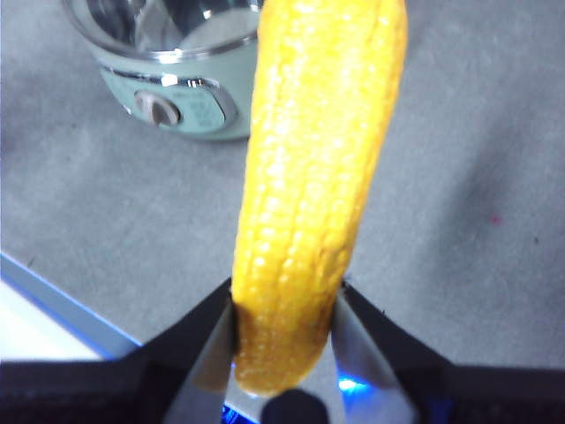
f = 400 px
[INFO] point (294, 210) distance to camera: 10 cm
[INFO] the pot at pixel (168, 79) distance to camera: 31 cm
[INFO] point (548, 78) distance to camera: 40 cm
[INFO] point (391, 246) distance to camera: 36 cm
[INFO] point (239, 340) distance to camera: 12 cm
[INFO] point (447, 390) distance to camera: 6 cm
